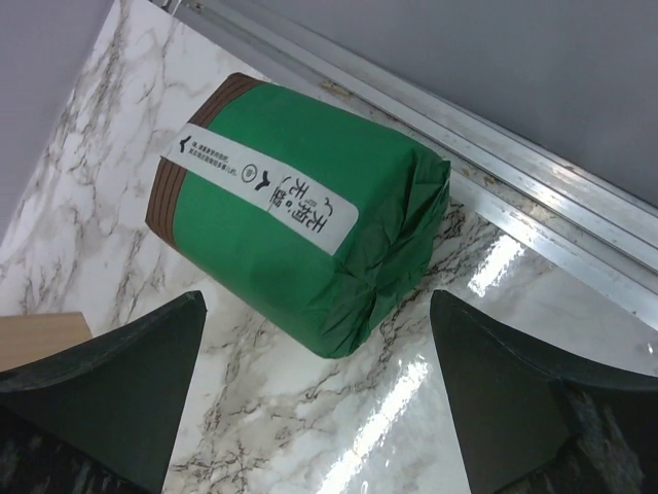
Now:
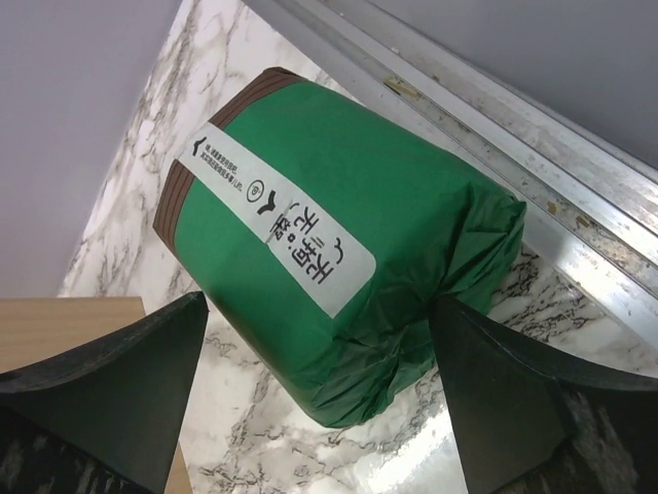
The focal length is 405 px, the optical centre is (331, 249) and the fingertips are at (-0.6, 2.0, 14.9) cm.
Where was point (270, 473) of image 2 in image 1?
[250, 446]
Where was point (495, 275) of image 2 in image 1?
[435, 221]
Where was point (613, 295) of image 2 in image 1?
[517, 228]
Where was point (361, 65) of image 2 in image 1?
[297, 72]
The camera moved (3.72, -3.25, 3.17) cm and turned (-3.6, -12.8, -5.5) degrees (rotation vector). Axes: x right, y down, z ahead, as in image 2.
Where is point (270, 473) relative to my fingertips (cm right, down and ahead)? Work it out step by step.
In image 1: (250, 446)
Lens distortion: small
With the camera's turn undone = (250, 446) rotated by (3.6, 12.8, 5.5) degrees = (326, 407)
Disparity in y = 407 - 473 = -66 px
Pixels from centre = 407 - 249 = 158 px
Depth = (focal length * move down - pixels from centre * move ahead) / disparity = (405 * (-3.25) - 158 * 3.17) / (-66) = (-1316.25 - 500.86) / (-66) = -1817.11 / (-66) = 27.5 cm
Right of the camera ~ -4.2 cm
Down from the camera ~ 15.4 cm
Offset = (right, down, depth) - fingertips = (-4.2, 15.4, 27.5) - (-0.6, 2.0, 14.9) = (-3.6, 13.4, 12.6) cm
Would the fingertips close on that exact spot? no
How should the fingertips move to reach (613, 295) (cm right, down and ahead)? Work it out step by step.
In image 1: (517, 228)
Lens distortion: small
With the camera's turn undone = (517, 228) rotated by (3.6, 12.8, 5.5) degrees = (645, 223)
Disparity in y = 223 - 295 = -72 px
Pixels from centre = 223 - 249 = -26 px
Depth = (focal length * move down - pixels from centre * move ahead) / disparity = (405 * (-3.25) - (-26) * 3.17) / (-72) = (-1316.25 - (-82.42)) / (-72) = -1233.83 / (-72) = 17.1 cm
Right of the camera = (x - centre x) * depth / focal length = (613 - 331) * 17.1 / 405 = 11.9 cm
Down from the camera = (y - centre y) * depth / focal length = (295 - 249) * 17.1 / 405 = 1.9 cm
Offset = (right, down, depth) - fingertips = (11.9, 1.9, 17.1) - (-0.6, 2.0, 14.9) = (12.5, -0.1, 2.2) cm
Would the fingertips close on that exact spot? no
